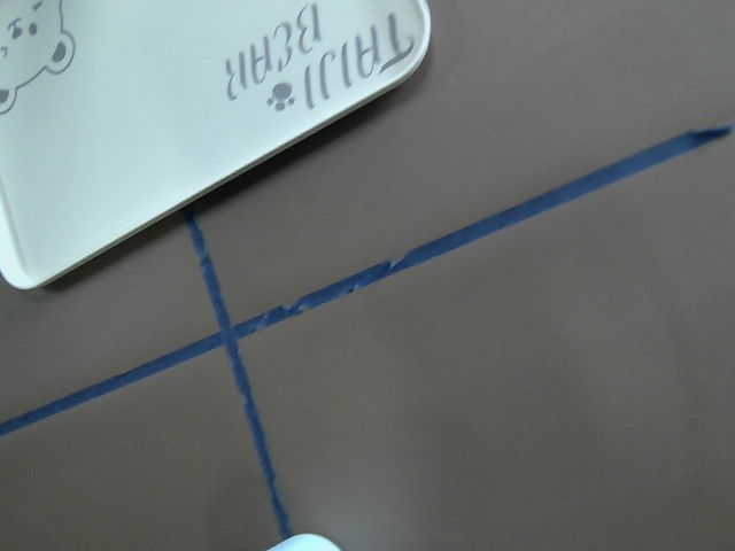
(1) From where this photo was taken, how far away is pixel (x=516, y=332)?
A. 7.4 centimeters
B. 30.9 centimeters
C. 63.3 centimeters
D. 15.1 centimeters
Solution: B. 30.9 centimeters
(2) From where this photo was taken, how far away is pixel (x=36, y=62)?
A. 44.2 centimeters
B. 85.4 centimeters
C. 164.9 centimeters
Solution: A. 44.2 centimeters
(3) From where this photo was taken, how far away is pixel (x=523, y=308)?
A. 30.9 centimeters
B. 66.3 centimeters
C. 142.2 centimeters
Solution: A. 30.9 centimeters
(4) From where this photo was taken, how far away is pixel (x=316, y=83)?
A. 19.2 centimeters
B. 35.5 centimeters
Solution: B. 35.5 centimeters
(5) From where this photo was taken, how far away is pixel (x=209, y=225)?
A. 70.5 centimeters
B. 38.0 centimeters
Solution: B. 38.0 centimeters
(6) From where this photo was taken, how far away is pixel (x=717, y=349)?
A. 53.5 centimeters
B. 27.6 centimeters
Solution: B. 27.6 centimeters
